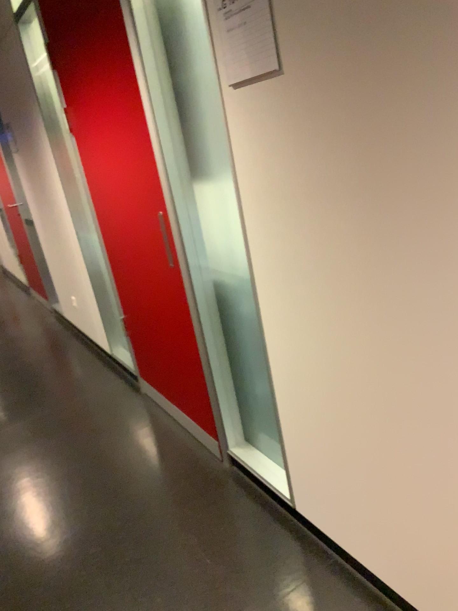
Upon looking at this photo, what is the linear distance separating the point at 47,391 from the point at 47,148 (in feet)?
5.09

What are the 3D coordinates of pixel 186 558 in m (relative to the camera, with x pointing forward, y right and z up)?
(1.80, -0.15, -0.92)

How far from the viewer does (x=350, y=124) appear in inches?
40.4

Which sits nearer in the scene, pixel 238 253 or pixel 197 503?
pixel 238 253

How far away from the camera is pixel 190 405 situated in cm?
241

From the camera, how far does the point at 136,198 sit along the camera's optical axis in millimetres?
2137

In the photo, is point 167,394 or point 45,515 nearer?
point 45,515

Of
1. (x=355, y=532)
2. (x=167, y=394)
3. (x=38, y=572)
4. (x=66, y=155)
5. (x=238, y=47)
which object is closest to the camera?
(x=238, y=47)

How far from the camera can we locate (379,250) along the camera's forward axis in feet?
3.52

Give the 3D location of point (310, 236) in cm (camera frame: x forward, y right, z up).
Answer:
(125, 20, 15)

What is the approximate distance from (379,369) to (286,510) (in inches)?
37.5

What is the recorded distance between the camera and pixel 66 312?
435 centimetres

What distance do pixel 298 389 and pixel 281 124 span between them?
76cm

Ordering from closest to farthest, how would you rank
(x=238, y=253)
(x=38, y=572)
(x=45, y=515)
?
(x=238, y=253), (x=38, y=572), (x=45, y=515)

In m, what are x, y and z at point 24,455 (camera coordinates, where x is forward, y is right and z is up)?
(2.64, -1.06, -0.81)

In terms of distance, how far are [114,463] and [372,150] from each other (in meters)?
1.97

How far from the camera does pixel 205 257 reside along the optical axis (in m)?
1.97

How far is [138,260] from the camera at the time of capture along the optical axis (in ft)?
7.72

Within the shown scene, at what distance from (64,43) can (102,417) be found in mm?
1892

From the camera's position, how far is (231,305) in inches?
76.0

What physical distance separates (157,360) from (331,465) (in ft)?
4.21

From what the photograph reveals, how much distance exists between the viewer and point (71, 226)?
3.26m

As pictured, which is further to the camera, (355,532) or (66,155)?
(66,155)
